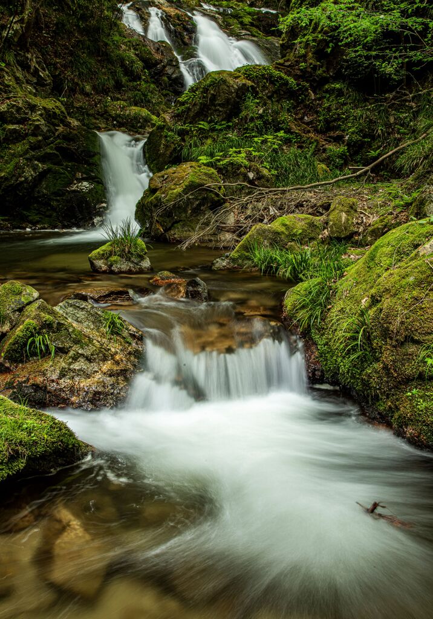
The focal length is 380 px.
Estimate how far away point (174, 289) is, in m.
5.76
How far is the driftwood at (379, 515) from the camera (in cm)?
250.0
